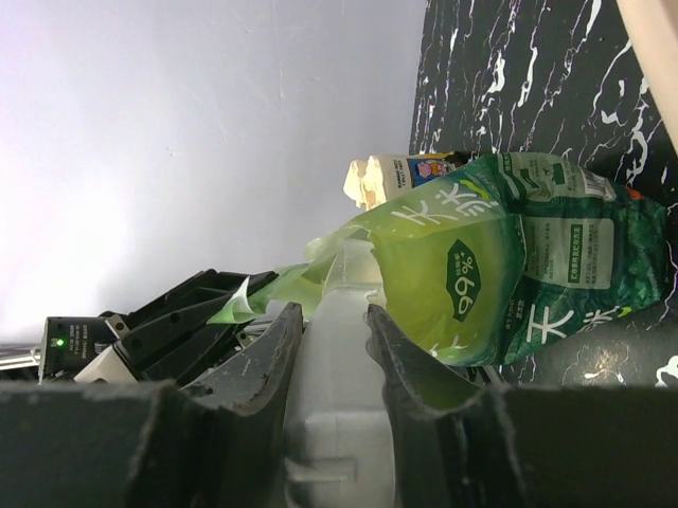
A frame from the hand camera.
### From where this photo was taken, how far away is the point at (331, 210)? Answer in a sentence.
The point at (331, 210) appears at a camera distance of 820 millimeters.

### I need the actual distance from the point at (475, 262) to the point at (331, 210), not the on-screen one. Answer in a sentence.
distance from the point at (475, 262) to the point at (331, 210) is roughly 603 millimeters

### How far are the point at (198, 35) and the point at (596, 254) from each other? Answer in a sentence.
The point at (596, 254) lies at a distance from the point at (198, 35) of about 595 millimeters.

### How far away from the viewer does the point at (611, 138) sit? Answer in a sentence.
The point at (611, 138) has a depth from the camera of 293 millimeters.

